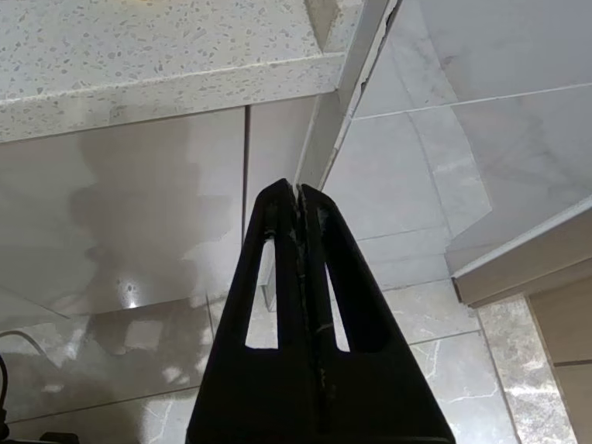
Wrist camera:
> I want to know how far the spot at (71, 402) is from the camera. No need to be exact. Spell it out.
ninety-three centimetres
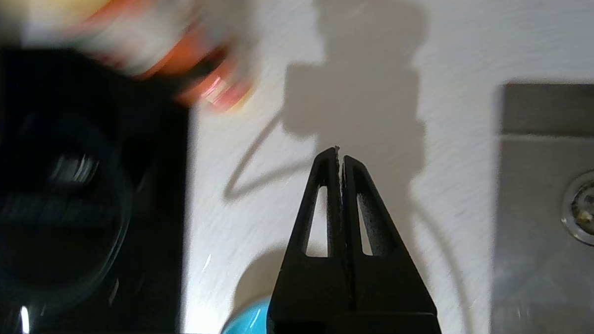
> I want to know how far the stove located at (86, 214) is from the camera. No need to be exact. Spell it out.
thirty-four centimetres
